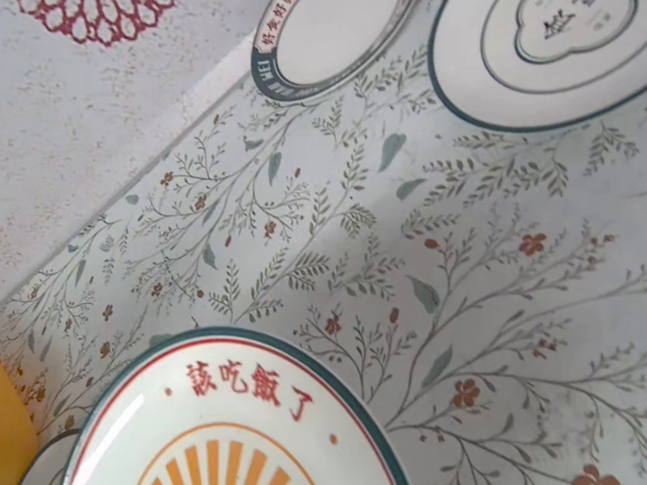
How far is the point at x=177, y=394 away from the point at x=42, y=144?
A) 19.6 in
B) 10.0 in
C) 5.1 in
A
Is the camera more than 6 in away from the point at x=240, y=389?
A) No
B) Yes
B
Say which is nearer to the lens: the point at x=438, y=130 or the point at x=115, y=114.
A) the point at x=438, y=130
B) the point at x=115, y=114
A
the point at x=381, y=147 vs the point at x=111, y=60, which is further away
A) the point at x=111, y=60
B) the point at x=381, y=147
A
